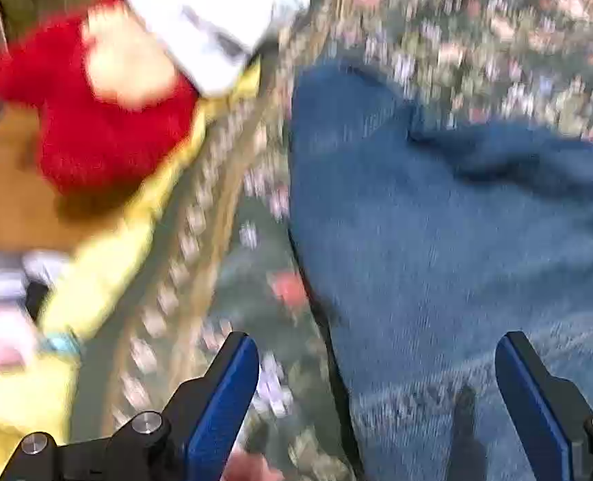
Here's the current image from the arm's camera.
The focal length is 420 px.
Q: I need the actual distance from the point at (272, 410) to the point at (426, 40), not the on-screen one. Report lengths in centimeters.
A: 42.6 cm.
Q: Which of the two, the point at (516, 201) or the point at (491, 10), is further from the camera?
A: The point at (491, 10).
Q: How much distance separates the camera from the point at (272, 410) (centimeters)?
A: 18.8 cm.
